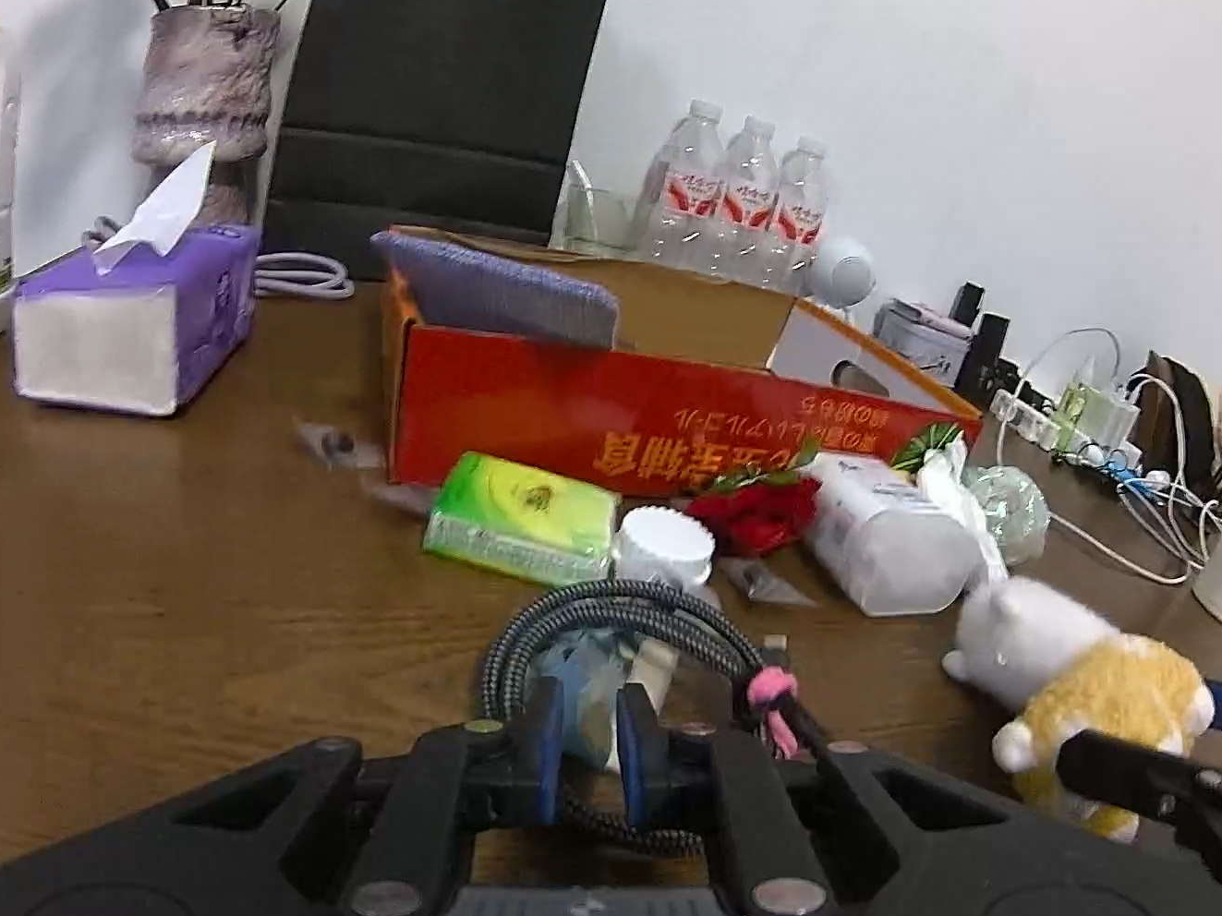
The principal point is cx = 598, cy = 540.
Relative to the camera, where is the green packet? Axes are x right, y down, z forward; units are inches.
(-1.2, -0.2, 9.6)

